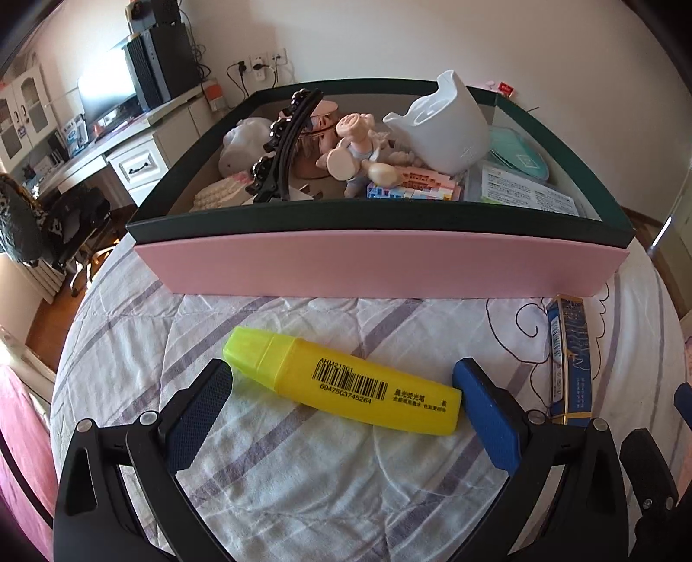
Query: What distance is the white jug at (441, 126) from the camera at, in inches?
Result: 4.7
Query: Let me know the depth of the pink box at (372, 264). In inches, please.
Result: 4.5
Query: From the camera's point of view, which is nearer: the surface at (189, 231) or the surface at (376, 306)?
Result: surface at (189, 231)
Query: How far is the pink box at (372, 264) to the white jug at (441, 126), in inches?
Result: 3.5
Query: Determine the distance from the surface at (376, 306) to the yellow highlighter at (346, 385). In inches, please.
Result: 1.9
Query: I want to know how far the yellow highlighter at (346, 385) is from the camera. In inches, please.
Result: 3.8
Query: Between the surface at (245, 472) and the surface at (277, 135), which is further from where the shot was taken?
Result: surface at (277, 135)
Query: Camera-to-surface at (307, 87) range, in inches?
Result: 9.2
